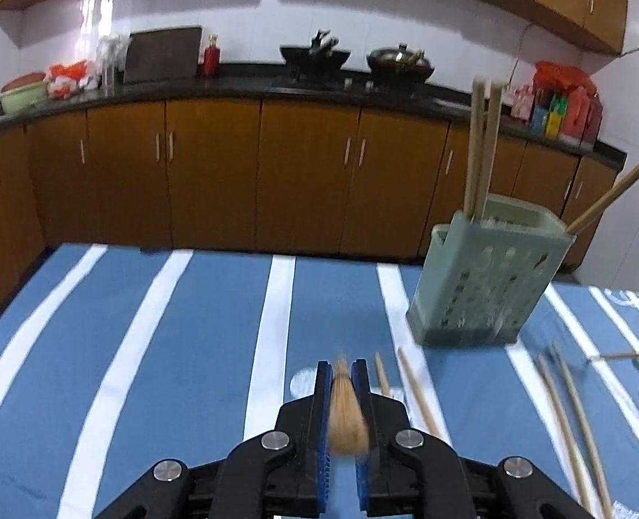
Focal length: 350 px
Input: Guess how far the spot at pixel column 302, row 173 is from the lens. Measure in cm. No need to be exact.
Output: 138cm
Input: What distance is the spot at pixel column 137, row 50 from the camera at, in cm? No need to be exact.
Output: 142cm
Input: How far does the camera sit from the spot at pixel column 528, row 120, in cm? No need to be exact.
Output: 171cm
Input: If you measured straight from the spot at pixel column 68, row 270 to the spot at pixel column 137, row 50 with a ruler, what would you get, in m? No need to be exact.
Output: 1.67m
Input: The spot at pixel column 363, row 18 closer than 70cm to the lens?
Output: nope
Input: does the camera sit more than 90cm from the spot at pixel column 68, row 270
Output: nope
